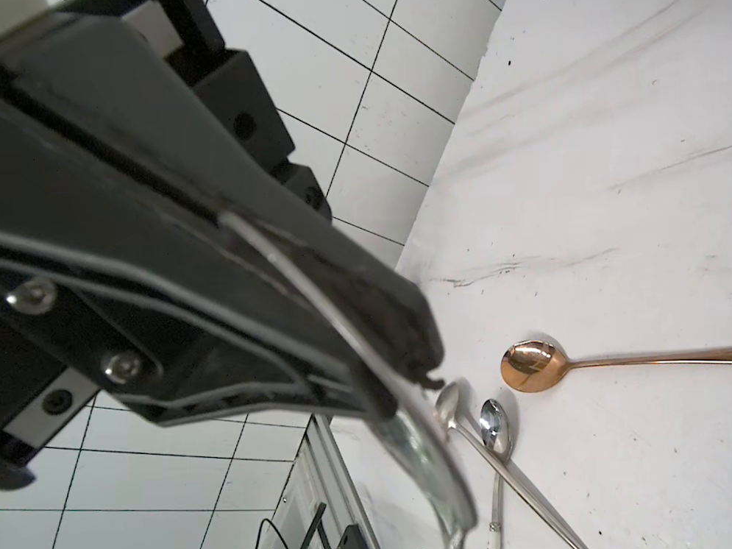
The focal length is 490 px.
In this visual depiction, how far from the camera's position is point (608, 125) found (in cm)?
37.8

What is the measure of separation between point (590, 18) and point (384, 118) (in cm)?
26.4

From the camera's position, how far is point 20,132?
8.6 centimetres

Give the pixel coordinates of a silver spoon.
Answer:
(436,458)

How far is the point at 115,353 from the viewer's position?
4.30 inches

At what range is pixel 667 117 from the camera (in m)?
0.328

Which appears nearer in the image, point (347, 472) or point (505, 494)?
point (505, 494)

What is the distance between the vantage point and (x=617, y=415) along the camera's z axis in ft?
0.969

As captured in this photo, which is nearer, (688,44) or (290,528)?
(688,44)

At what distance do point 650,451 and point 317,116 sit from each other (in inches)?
19.07

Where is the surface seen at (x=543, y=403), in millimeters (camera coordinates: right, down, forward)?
(137, 93, 357)

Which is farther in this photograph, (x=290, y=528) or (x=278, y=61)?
(x=290, y=528)

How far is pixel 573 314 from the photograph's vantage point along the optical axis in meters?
0.354

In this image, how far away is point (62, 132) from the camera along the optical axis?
88 mm

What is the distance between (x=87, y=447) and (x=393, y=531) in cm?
38.0

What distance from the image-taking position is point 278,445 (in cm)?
72.4

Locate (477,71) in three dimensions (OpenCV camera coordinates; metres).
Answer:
(0.145, -0.238, 0.639)

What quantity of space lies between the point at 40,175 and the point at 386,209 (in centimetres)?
58.6
